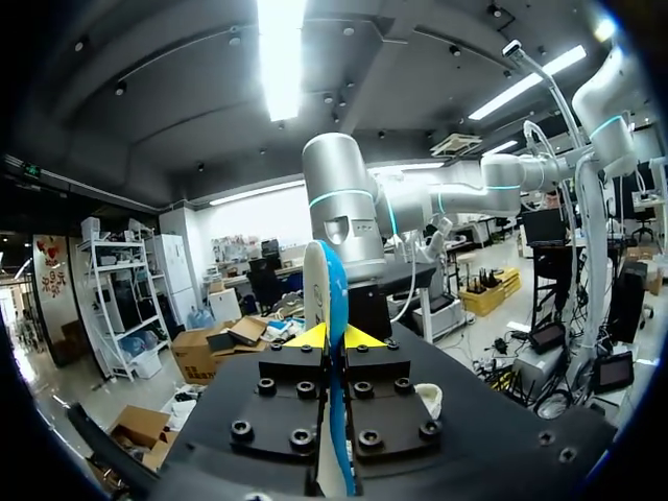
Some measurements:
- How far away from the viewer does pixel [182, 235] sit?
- 3.93 m
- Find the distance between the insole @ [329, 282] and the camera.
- 0.11 m
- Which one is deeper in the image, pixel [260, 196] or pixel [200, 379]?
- pixel [260, 196]
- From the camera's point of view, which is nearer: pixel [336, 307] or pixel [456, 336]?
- pixel [336, 307]
